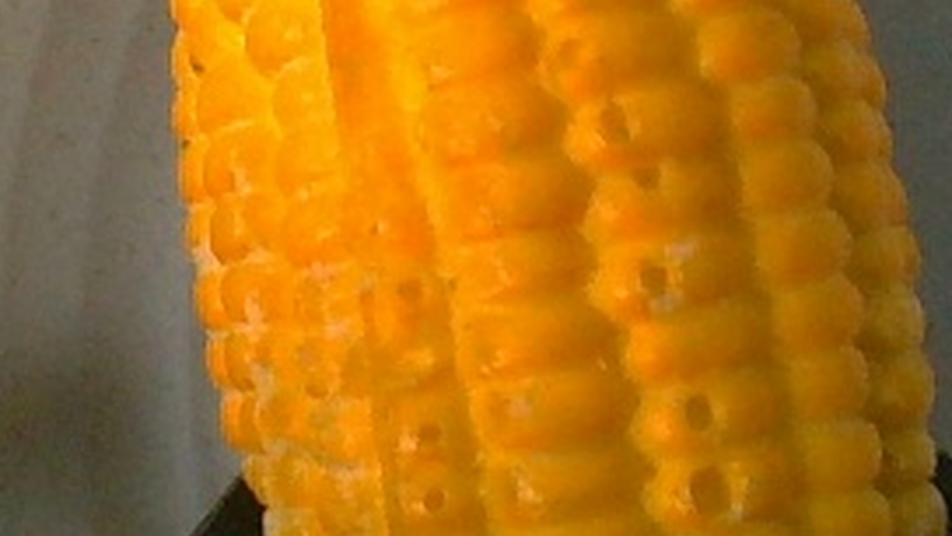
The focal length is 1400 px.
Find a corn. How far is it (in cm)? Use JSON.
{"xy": [558, 264], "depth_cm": 7.4}
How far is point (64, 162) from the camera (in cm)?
10.7
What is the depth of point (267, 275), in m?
0.08
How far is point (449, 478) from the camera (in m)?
0.07
